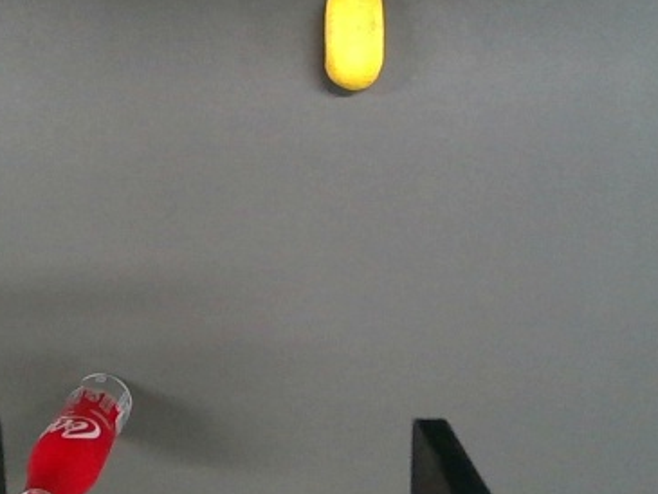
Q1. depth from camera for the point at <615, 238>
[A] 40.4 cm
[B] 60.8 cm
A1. B

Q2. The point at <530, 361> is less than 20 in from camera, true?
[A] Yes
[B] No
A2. B

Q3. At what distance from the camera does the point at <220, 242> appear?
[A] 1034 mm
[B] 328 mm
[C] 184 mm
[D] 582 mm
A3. D

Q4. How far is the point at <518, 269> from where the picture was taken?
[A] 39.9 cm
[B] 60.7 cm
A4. B

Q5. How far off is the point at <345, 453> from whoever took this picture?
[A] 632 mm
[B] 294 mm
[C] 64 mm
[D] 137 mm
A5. A

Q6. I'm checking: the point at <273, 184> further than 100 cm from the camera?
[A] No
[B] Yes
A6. A

